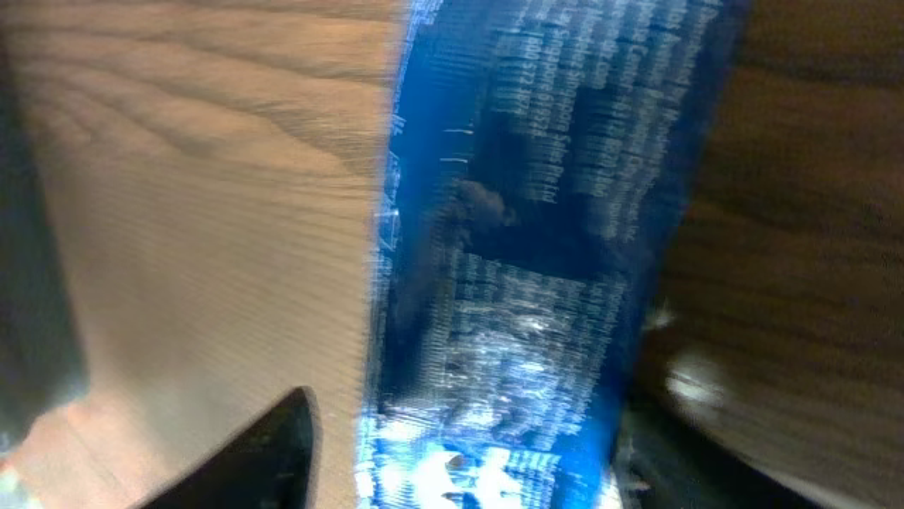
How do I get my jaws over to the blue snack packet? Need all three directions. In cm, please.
Right by 1.6 cm, up by 6.5 cm, back by 0.2 cm
